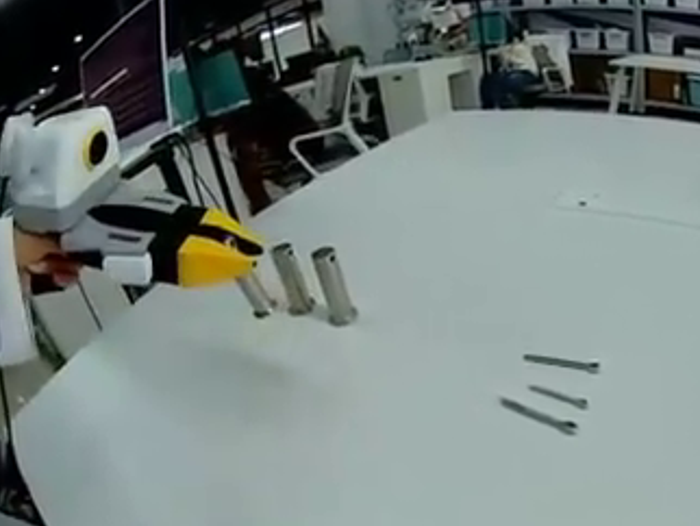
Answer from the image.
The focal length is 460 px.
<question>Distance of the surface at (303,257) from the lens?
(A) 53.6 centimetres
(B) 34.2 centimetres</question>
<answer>A</answer>
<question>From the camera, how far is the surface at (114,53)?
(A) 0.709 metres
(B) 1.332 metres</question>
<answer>A</answer>
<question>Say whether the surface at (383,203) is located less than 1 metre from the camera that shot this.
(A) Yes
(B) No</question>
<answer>A</answer>
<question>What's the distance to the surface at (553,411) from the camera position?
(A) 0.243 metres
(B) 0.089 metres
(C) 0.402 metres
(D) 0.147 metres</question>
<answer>A</answer>
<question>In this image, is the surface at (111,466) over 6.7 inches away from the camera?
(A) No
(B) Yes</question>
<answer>B</answer>
